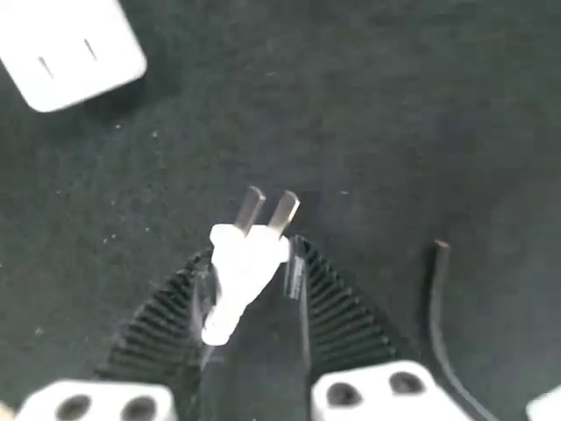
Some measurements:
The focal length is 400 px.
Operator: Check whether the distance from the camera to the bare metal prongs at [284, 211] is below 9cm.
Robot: No.
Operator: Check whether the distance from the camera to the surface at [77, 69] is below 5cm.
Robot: No.
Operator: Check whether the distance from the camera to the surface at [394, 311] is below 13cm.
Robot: No.
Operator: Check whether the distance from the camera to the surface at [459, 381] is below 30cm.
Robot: Yes.
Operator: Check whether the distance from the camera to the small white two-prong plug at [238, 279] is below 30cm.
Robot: Yes.
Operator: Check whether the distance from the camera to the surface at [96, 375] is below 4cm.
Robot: No.
